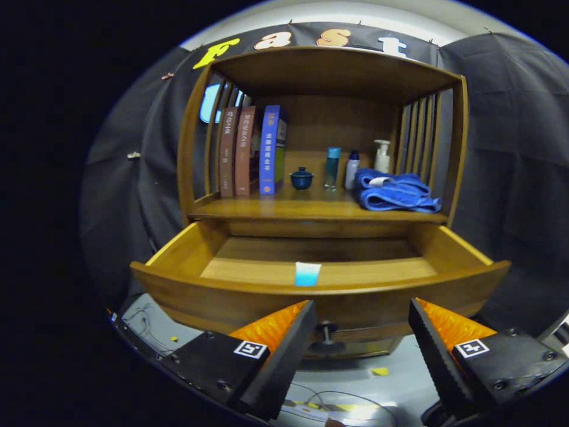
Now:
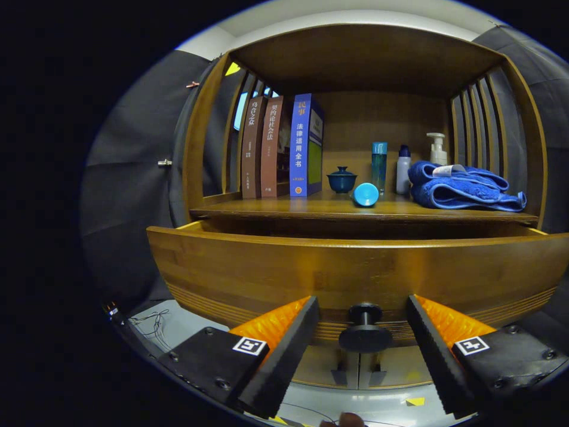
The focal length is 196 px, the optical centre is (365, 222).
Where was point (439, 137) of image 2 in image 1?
[384, 143]
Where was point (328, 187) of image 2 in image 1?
[289, 184]
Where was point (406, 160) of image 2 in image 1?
[355, 163]
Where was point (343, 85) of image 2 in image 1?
[308, 90]
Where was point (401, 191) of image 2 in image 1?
[349, 188]
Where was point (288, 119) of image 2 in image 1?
[258, 127]
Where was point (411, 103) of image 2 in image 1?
[367, 109]
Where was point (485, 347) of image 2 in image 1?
on the gripper
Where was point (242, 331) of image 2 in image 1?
on the gripper
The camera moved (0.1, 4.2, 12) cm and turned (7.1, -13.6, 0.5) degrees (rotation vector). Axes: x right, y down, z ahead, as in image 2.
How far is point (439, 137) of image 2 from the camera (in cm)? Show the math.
Same point in image 1: (384, 143)
Lens distortion: too large to triangulate
Estimated depth: about 41.6 cm
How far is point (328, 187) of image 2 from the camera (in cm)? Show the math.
Same point in image 1: (289, 184)
Lens distortion: too large to triangulate
Estimated depth: about 54.7 cm
